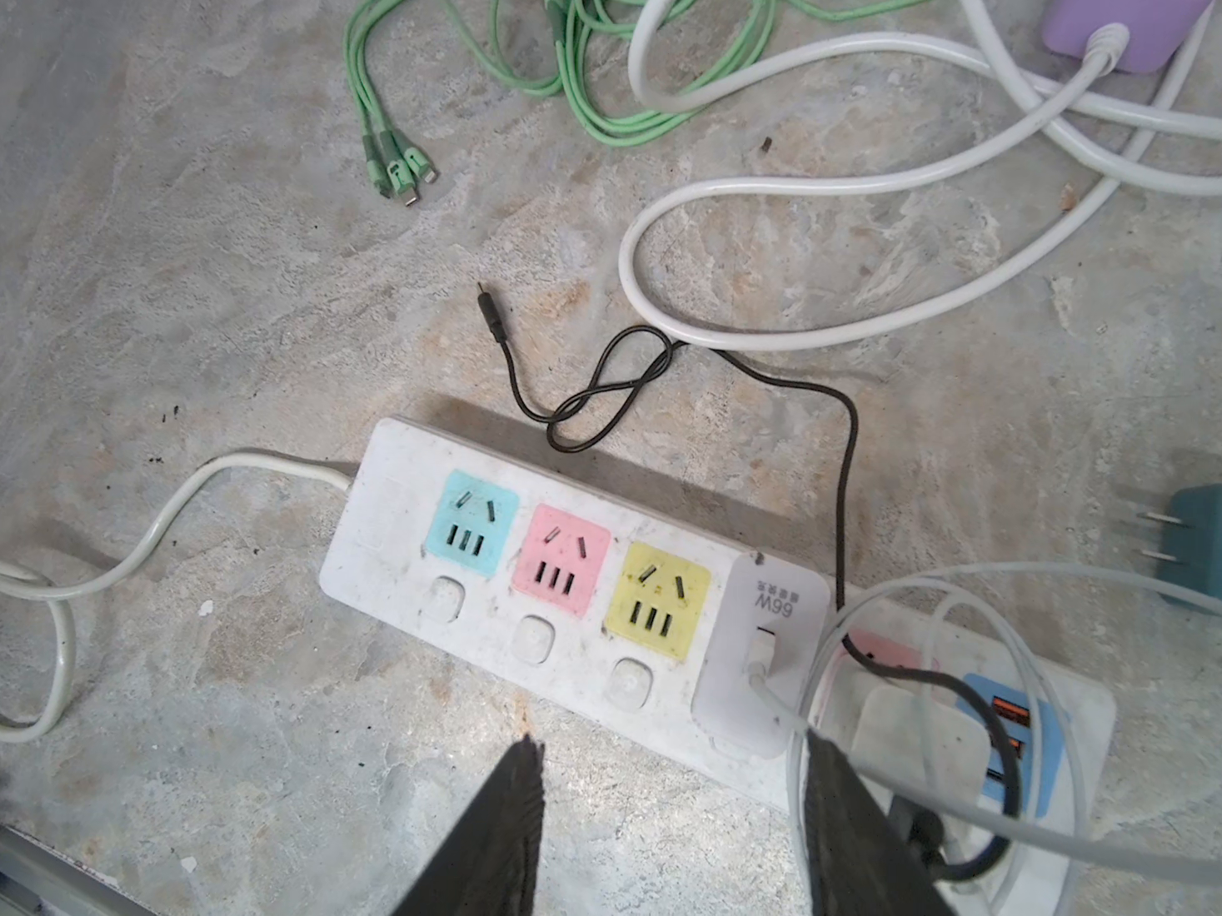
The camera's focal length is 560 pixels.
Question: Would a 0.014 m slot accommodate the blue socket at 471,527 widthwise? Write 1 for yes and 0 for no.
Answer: 0

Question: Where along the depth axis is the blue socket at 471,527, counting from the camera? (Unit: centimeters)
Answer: About 23.4 cm.

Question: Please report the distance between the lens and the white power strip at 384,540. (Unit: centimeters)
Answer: About 24.0 cm.

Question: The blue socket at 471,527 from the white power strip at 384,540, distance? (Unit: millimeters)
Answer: About 40 mm.

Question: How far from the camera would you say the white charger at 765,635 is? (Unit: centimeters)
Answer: About 15.6 cm.

